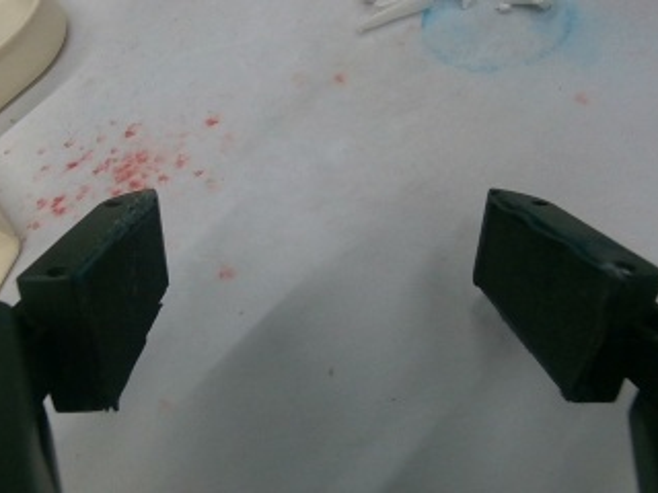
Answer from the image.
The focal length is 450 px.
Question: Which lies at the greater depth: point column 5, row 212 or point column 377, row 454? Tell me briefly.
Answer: Point column 5, row 212 is the more distant one.

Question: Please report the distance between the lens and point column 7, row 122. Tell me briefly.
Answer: About 17.5 cm.

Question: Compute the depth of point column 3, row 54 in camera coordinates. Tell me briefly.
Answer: It's roughly 16.6 cm from the lens.

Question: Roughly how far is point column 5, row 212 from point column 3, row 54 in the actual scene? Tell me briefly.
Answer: Around 6.6 cm.

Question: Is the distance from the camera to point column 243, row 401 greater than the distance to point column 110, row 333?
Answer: Yes.

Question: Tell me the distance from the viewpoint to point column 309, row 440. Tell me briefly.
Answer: About 10.3 cm.

